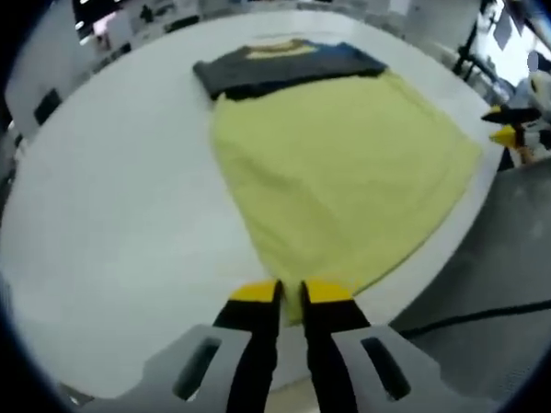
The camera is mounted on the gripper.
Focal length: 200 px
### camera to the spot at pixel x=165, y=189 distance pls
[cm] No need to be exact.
That's 16 cm.

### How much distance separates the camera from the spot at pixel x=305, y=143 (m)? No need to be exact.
The depth is 0.18 m.

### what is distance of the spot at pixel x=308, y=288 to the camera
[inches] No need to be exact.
That's 4 in.

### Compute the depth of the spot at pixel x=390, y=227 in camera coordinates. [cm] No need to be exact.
About 14 cm from the camera.

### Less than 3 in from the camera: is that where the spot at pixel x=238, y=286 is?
No

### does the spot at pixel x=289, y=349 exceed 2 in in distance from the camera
Yes

